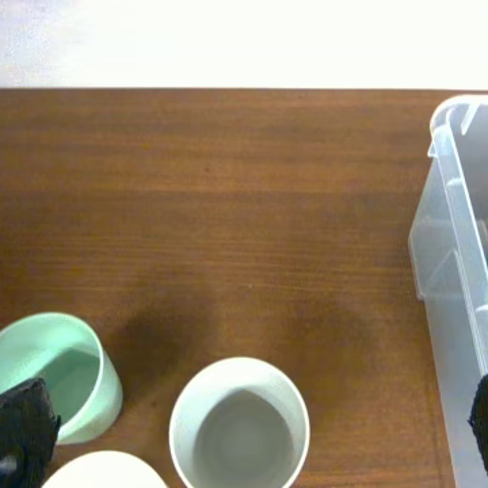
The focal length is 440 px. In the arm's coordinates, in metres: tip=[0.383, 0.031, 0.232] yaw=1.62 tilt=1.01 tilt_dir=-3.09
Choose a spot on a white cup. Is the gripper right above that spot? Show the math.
White cup: pixel (237, 423)
Spot straight below the gripper: (269, 478)
Offset right in the image ~ -0.023 m
Offset up in the image ~ 0.035 m
Image right, in the arm's axes = (cos(yaw), sin(yaw)) = (cos(1.62), sin(1.62)) = (-0.049, 0.999)
Image up, in the arm's axes = (-sin(yaw), cos(yaw)) = (-0.999, -0.049)
Move = offset right * image right + offset up * image up = -0.023 * (-0.049, 0.999) + 0.035 * (-0.999, -0.049) = (-0.034, -0.025) m
New position = tip + move = (0.383, 0.031) + (-0.034, -0.025) = (0.349, 0.006) m
Distance to move = sqrt((-0.034)**2 + (-0.025)**2) = 0.042 m
Lined up (within 0.02 m)? 0.042 >= 0.02, so no
